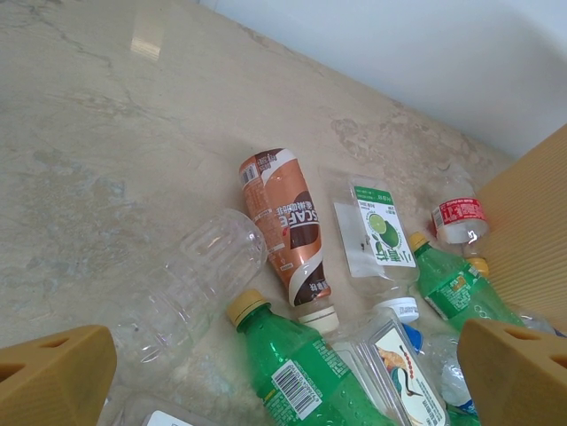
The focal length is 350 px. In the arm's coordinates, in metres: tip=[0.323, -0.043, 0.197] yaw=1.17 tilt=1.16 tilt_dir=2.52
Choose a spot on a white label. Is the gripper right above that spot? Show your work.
White label: pixel (422, 406)
Going straight down, the gripper lands at: (170, 404)
Error right in the picture ≈ 0.171 m
Error up in the picture ≈ 0.008 m
Picture right, in the arm's axes = (cos(yaw), sin(yaw)) = (cos(1.17), sin(1.17)) = (0.390, 0.921)
Picture up, in the arm's axes = (-sin(yaw), cos(yaw)) = (-0.921, 0.390)
Move = error right × picture right + error up × picture up = 0.171 × (0.390, 0.921) + 0.008 × (-0.921, 0.390) = (0.059, 0.161) m
Target = tip + move = (0.323, -0.043) + (0.059, 0.161) = (0.382, 0.118) m
Distance to move = √(0.059² + 0.161²) = 0.171 m
Lined up (within 0.02 m)? 0.171 ≥ 0.02, so no
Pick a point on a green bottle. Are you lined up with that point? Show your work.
Green bottle: pixel (302, 381)
Going straight down, the gripper lands at: (170, 404)
Error right in the picture ≈ 0.075 m
Error up in the picture ≈ 0.016 m
Picture right, in the arm's axes = (cos(yaw), sin(yaw)) = (cos(1.17), sin(1.17)) = (0.390, 0.921)
Picture up, in the arm's axes = (-sin(yaw), cos(yaw)) = (-0.921, 0.390)
Move = error right × picture right + error up × picture up = 0.075 × (0.390, 0.921) + 0.016 × (-0.921, 0.390) = (0.015, 0.075) m
Target = tip + move = (0.323, -0.043) + (0.015, 0.075) = (0.338, 0.032) m
Distance to move = √(0.015² + 0.075²) = 0.076 m
Lined up (within 0.02 m)? 0.076 ≥ 0.02, so no
